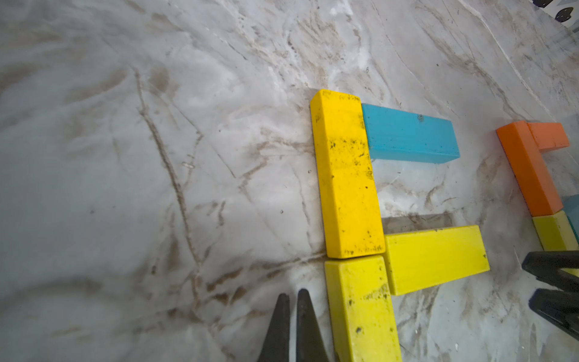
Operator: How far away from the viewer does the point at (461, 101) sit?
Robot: 20.9 cm
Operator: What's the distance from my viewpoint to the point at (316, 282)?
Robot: 10.6 cm
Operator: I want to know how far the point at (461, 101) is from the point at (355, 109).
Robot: 15.6 cm
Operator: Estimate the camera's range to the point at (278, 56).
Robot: 13.4 cm
